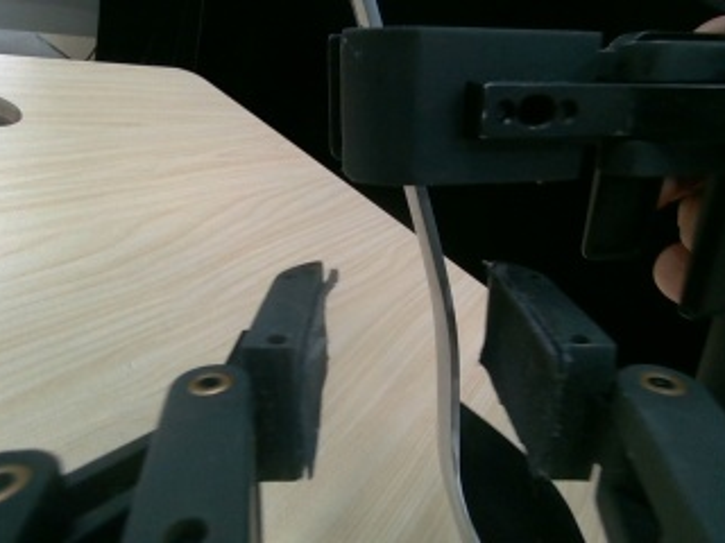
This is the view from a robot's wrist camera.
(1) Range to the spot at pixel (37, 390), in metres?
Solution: 0.199
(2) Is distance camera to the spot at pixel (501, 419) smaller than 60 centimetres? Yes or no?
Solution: yes
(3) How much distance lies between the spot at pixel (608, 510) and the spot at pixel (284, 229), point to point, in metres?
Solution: 0.326
